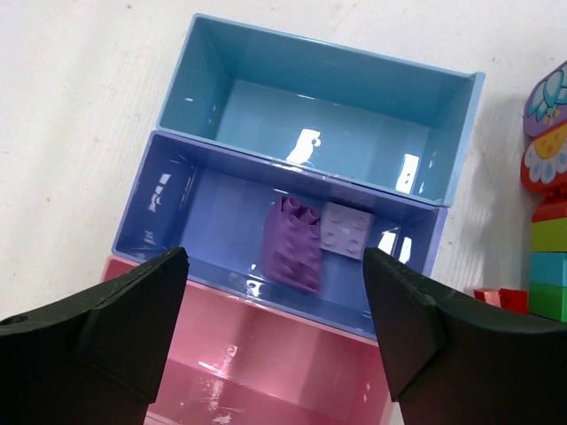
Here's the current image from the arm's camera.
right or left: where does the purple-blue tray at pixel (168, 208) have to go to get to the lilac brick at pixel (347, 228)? right
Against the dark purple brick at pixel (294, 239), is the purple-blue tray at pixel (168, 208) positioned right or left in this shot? left
